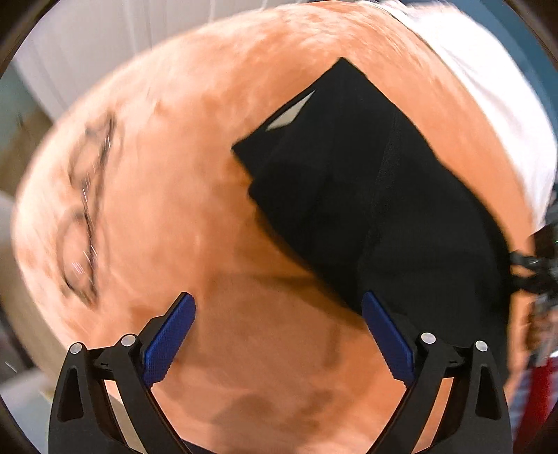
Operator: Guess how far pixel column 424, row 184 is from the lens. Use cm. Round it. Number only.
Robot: 17
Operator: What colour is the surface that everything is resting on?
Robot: Orange, or peachy orange
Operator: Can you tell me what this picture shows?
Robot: A gripper with two dark jaws is held over a crumpled black cloth lying on an orange surface, with a blurry thin looped object off to the left.
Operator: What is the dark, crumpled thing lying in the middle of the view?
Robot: It looks like a piece of black cloth, possibly a garment.
